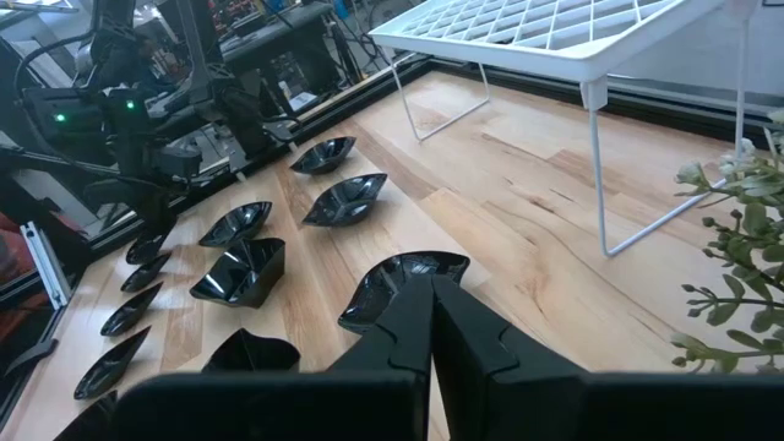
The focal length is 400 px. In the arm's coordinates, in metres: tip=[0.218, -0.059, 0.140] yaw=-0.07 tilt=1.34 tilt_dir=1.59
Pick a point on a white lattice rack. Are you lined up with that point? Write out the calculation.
White lattice rack: at (561, 38)
Going straight down, the gripper lands: below the image
Error right in the image ~ 0.101 m
Error up in the image ~ 0.194 m
Image right, in the arm's axes = (cos(yaw), sin(yaw)) = (cos(-0.07), sin(-0.07)) = (0.998, -0.070)
Image up, in the arm's axes = (-sin(yaw), cos(yaw)) = (0.070, 0.998)
Move = error right * image right + error up * image up = 0.101 * (0.998, -0.070) + 0.194 * (0.070, 0.998) = (0.114, 0.187) m
New position = tip + move = (0.218, -0.059) + (0.114, 0.187) = (0.332, 0.128) m
Length of the move = sqrt(0.114**2 + 0.187**2) = 0.219 m
Lined up (within 0.02 m)? 0.219 >= 0.02, so no
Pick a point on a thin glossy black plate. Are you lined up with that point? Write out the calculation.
Thin glossy black plate: at (344, 203)
Going straight down, the gripper lands: below the image
Error right in the image ~ -0.127 m
Error up in the image ~ 0.319 m
Image right, in the arm's axes = (cos(yaw), sin(yaw)) = (cos(-0.07), sin(-0.07)) = (0.998, -0.070)
Image up, in the arm's axes = (-sin(yaw), cos(yaw)) = (0.070, 0.998)
Move = error right * image right + error up * image up = -0.127 * (0.998, -0.070) + 0.319 * (0.070, 0.998) = (-0.104, 0.327) m
New position = tip + move = (0.218, -0.059) + (-0.104, 0.327) = (0.114, 0.268) m
Length of the move = sqrt((-0.104)**2 + 0.327**2) = 0.343 m
Lined up (within 0.02 m)? 0.343 >= 0.02, so no
